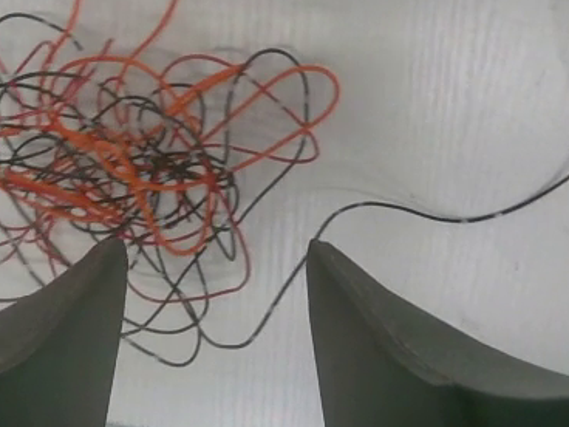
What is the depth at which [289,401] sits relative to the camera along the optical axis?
292 millimetres

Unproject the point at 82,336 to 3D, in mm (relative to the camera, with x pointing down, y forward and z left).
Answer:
(19, 94, 32)

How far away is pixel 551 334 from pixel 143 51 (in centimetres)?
21.1

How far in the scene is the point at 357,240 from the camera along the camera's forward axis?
0.879 ft

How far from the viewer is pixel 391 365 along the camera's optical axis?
0.260ft

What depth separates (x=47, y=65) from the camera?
0.26 meters

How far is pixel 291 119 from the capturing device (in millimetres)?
256

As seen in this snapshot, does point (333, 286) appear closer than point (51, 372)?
No

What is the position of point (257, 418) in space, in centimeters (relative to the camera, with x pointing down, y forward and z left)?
(9.7, 29.6, 1.3)

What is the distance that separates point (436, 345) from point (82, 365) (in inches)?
2.10

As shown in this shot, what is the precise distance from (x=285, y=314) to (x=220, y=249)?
0.137 feet

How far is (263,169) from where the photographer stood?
0.861ft

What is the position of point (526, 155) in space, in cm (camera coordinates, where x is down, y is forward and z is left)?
(-2.4, 25.3, -9.6)

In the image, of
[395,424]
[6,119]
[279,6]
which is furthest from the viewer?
[6,119]

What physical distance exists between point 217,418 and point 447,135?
0.17 metres

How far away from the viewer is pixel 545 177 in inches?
10.01

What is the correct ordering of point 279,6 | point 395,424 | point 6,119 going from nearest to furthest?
point 395,424 < point 279,6 < point 6,119

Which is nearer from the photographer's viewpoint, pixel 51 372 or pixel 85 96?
pixel 51 372

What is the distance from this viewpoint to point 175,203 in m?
0.27

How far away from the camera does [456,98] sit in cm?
24.9

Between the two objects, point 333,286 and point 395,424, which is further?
point 333,286

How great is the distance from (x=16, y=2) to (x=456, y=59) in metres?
0.19

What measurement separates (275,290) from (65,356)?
19.6 cm
